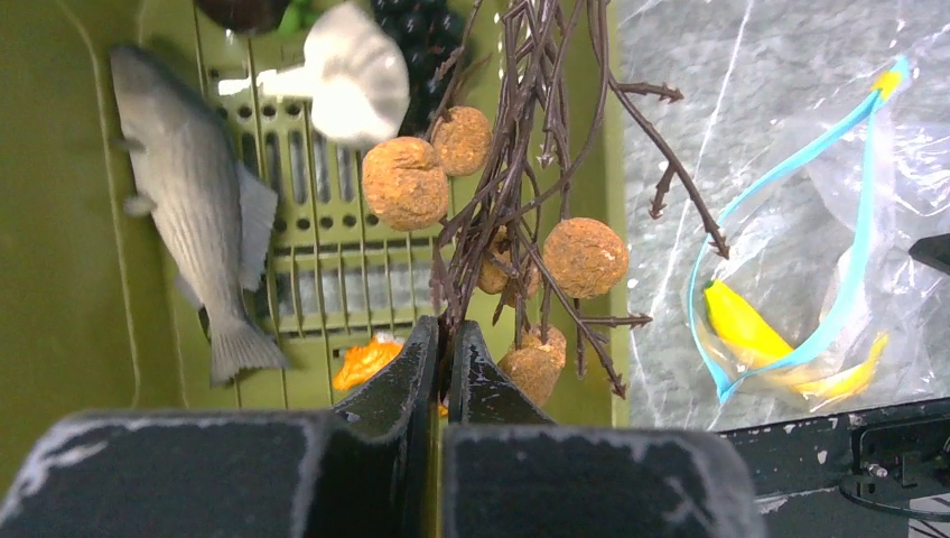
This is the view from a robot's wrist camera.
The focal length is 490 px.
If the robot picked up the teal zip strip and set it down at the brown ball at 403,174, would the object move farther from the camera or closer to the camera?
Closer
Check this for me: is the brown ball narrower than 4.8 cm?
Yep
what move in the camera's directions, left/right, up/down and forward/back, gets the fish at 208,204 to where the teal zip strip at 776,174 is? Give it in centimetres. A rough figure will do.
40 cm to the right, then 4 cm up, then 9 cm forward
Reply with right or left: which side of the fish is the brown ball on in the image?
Right
